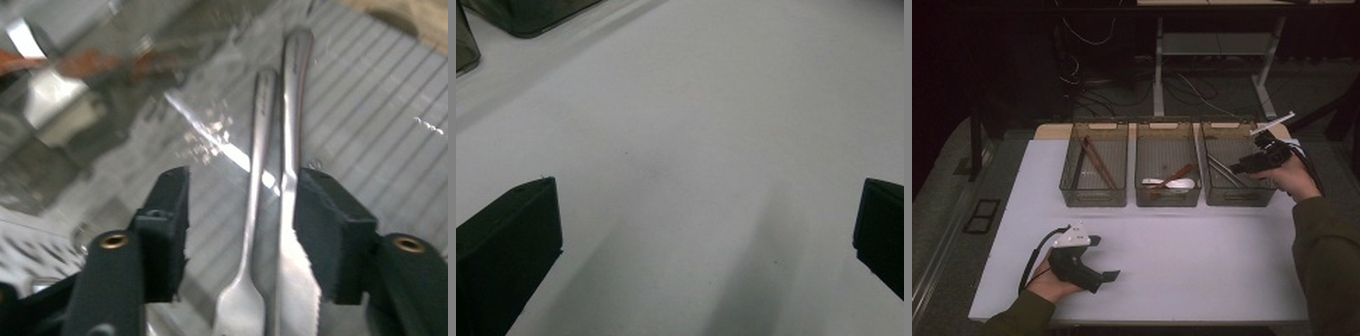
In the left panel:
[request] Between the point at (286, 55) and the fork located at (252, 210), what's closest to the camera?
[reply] The fork located at (252, 210)
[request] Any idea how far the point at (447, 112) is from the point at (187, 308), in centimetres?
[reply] About 18.3 centimetres
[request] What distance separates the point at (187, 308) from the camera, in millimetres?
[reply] About 153 millimetres
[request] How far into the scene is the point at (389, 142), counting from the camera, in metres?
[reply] About 0.176 metres
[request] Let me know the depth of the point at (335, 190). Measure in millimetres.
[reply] About 83 millimetres
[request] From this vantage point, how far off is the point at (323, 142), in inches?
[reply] About 7.0 inches
